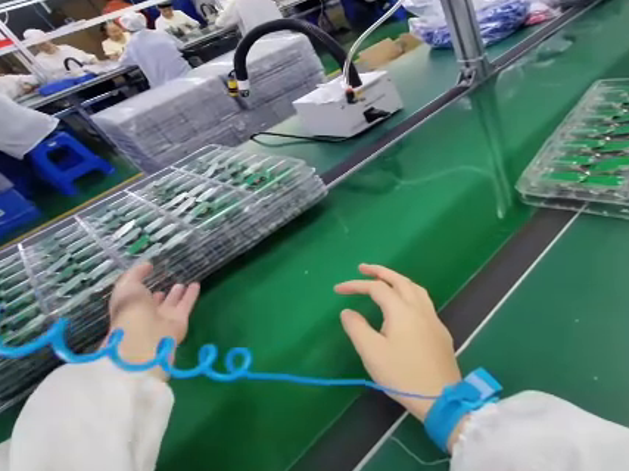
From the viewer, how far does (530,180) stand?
1.696 feet

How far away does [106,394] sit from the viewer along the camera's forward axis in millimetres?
337

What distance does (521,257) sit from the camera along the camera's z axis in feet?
1.57

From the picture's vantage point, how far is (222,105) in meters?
2.01

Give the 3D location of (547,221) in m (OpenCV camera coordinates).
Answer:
(0.256, -0.023, 0.511)

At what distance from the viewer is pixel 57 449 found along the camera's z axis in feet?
0.99

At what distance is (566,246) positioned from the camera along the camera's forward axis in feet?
1.54

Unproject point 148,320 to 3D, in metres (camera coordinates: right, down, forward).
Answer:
(-0.137, 0.091, 0.410)

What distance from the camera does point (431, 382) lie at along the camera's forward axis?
0.35m

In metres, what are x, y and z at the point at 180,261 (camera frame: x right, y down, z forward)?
(-0.169, 0.040, 0.607)

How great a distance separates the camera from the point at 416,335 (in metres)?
0.37

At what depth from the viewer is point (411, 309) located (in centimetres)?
38.3
